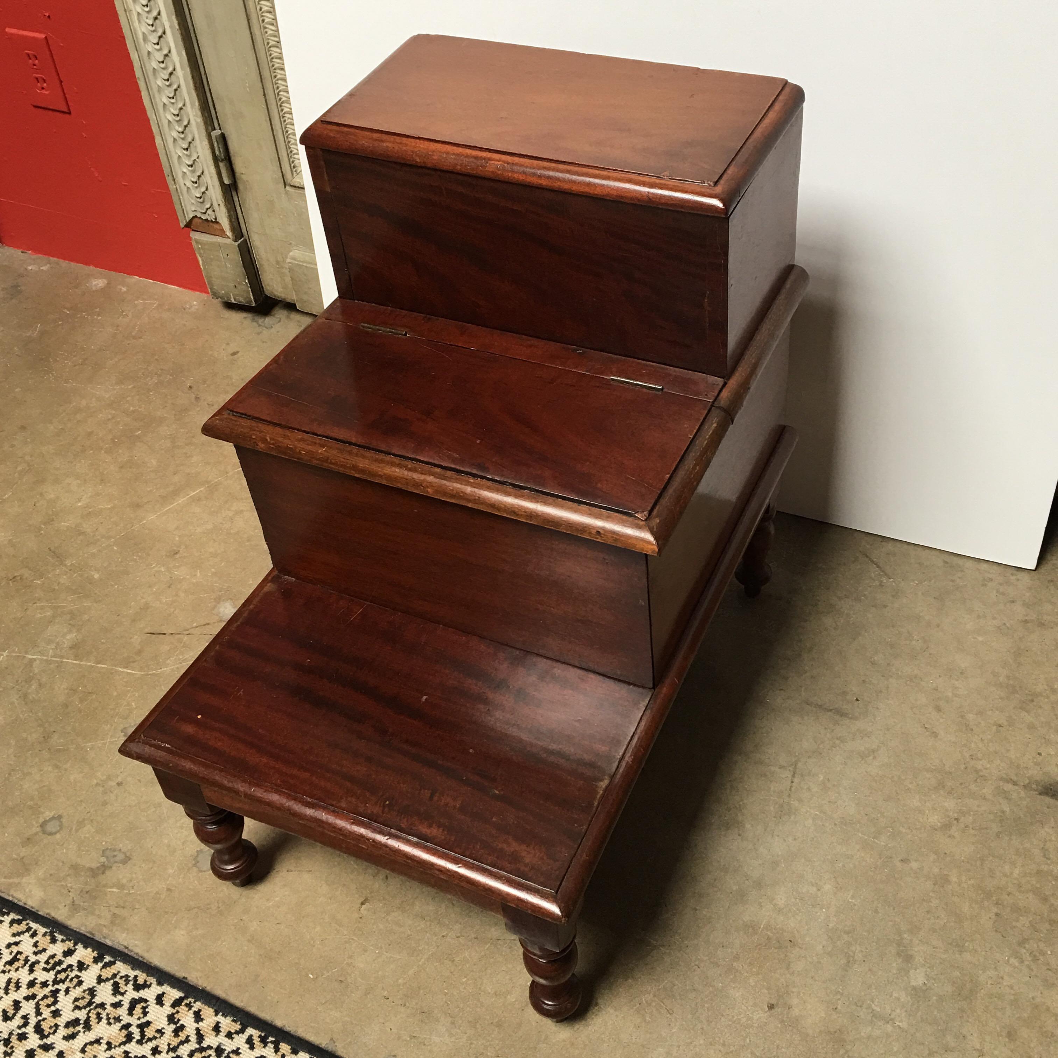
The distance from the top step box near (564, 197) to the hinged lid near (485, 403) is 0.2 m.
The object referred to as the hinged lid near (485, 403) is roughly 0.4 m long.
The actual length of the top step box is close to 0.5 m.
